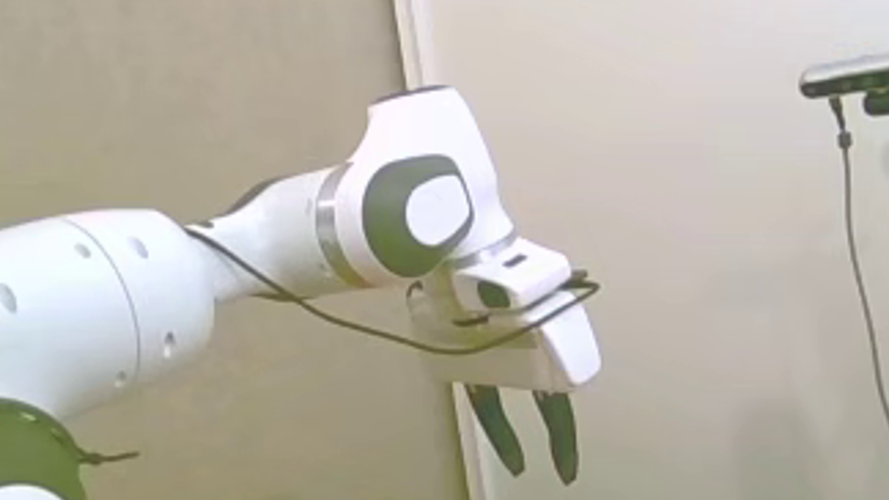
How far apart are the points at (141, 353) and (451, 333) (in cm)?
38.4
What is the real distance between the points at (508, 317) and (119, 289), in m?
0.346
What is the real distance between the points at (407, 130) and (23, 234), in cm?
31.5
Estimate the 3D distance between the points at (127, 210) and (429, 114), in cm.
27.3
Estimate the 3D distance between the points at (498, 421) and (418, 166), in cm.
27.7
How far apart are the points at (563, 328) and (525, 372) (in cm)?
6.8
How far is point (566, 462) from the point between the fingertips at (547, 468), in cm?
3.8
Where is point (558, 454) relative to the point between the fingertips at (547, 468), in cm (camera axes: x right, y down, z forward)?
0.8, -1.5, -4.2
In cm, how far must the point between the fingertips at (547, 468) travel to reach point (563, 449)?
4.7
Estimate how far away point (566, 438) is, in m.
0.932
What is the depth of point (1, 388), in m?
0.533
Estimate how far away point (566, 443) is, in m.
0.934
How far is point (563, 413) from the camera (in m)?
0.923
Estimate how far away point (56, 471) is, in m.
0.508
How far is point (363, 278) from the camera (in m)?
0.803
